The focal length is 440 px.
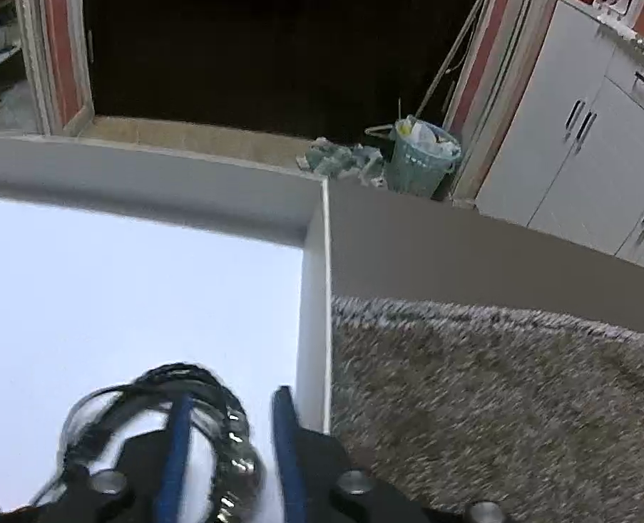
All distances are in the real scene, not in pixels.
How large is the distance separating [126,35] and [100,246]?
161.7 centimetres

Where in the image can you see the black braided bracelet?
(236,470)

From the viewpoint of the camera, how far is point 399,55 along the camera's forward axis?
1.522 m

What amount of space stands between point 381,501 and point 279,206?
157mm

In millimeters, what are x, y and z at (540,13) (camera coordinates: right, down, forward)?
(720, -756, 1086)

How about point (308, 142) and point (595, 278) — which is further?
point (308, 142)

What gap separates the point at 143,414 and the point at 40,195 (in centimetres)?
13.8

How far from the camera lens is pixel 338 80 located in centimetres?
159.8

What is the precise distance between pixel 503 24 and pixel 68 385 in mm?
1589

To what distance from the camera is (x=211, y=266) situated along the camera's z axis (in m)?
0.196

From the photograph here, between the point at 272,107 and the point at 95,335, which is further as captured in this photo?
the point at 272,107

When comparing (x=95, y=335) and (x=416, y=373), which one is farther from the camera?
(x=416, y=373)

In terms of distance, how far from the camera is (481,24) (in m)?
1.366

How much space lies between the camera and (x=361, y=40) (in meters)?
1.477

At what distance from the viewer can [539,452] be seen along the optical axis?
0.573 feet

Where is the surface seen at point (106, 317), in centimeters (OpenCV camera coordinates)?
(-8.8, 2.3, 16.4)

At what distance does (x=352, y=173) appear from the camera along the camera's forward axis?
164.0cm

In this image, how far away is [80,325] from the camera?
0.518 ft
